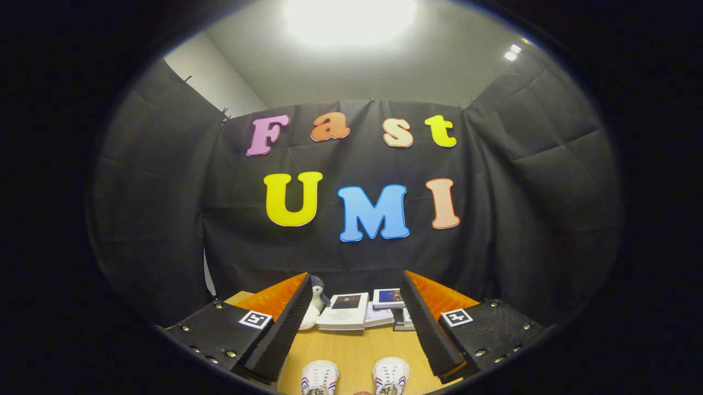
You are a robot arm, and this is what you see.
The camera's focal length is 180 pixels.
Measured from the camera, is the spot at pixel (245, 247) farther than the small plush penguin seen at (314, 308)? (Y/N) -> Y
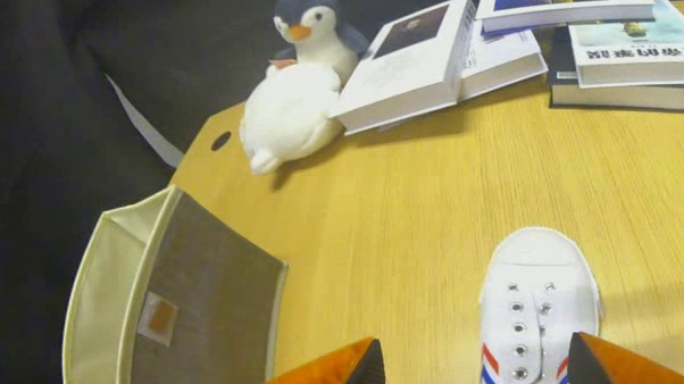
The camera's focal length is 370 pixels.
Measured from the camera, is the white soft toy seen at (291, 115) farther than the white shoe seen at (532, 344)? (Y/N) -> Y
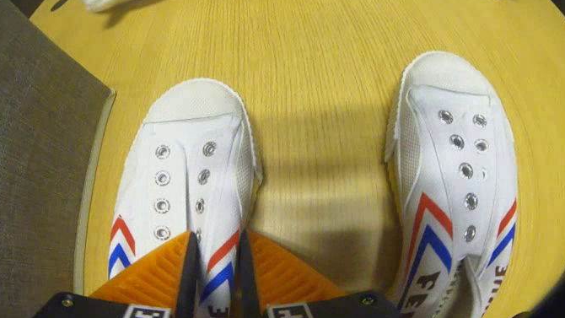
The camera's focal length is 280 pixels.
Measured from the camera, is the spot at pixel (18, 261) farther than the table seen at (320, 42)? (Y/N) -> N
